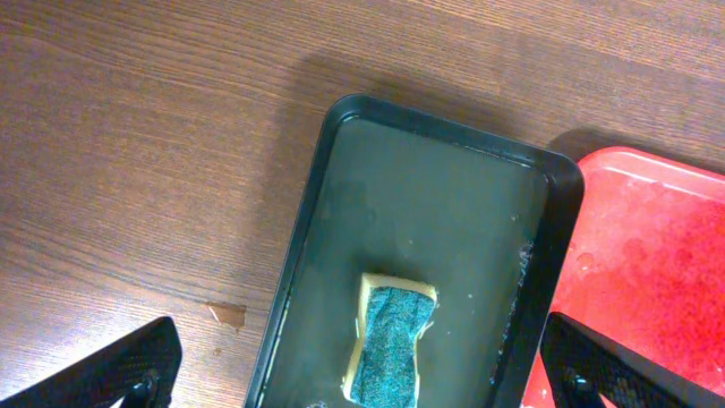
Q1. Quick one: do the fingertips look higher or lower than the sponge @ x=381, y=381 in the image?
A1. higher

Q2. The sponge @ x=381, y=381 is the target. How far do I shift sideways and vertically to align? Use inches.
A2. 0.5 to the right / 6.2 down

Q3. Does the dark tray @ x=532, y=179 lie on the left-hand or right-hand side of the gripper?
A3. right

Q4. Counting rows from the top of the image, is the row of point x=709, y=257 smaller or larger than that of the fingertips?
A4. smaller

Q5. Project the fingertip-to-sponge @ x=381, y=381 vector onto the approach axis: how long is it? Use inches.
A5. 4.3

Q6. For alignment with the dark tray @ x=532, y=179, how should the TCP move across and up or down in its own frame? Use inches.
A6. 5.3 to the right / 1.5 down

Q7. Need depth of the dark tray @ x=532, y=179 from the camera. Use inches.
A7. 11.5

